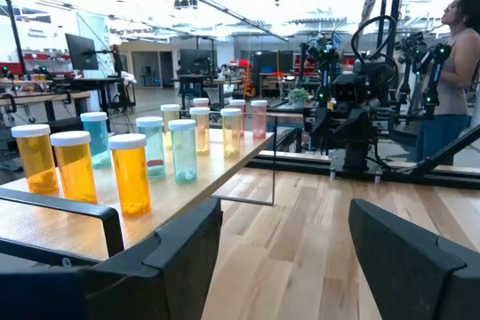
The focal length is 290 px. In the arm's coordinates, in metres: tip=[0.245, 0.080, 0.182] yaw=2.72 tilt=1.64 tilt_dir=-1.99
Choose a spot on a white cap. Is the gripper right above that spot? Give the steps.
White cap: at (30, 130)
Where the gripper would land: below the image
Gap right in the image ≈ -0.210 m
Gap up in the image ≈ 0.138 m
Image right, in the arm's axes = (cos(yaw), sin(yaw)) = (cos(2.72), sin(2.72)) = (-0.912, 0.409)
Image up, in the arm's axes = (-sin(yaw), cos(yaw)) = (-0.409, -0.912)
Move = gap right × image right + gap up × image up = -0.210 × (-0.912, 0.409) + 0.138 × (-0.409, -0.912) = (0.135, -0.212) m
Goal = tip + move = (0.245, 0.080) + (0.135, -0.212) = (0.380, -0.132) m
Length of the move = √(0.135² + (-0.212)²) = 0.251 m
Lined up (within 0.02 m)? 0.251 ≥ 0.02, so no
